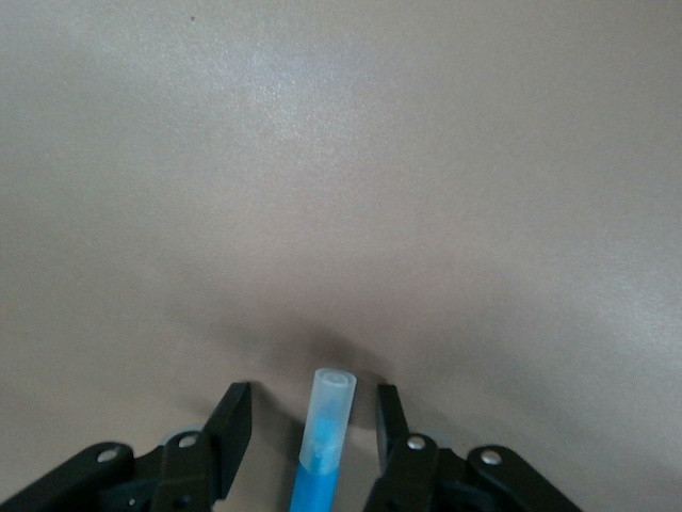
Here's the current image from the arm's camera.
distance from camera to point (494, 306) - 15.2 centimetres
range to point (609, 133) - 14.4 centimetres
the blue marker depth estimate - 14.7 centimetres
